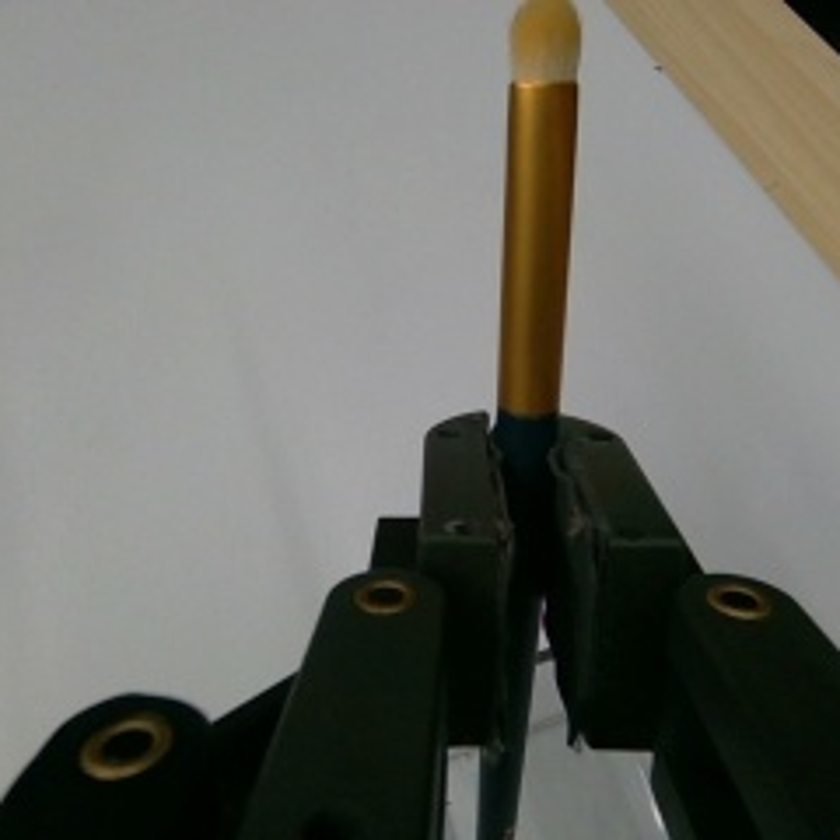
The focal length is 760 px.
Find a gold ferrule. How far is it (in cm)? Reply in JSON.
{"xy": [540, 103], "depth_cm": 8.6}
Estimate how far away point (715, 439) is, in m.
0.254
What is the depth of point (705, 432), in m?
0.255
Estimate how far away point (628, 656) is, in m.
0.074
